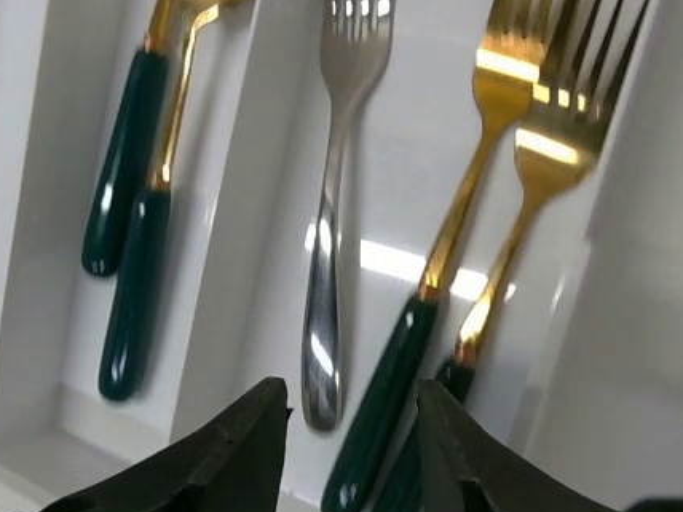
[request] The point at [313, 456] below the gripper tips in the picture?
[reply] Yes
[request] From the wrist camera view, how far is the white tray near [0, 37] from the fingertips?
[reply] 222 millimetres
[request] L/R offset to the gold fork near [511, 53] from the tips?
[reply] 43 millimetres right
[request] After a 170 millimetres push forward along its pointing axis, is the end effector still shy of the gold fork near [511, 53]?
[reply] No
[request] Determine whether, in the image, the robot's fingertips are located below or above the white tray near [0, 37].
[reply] Below
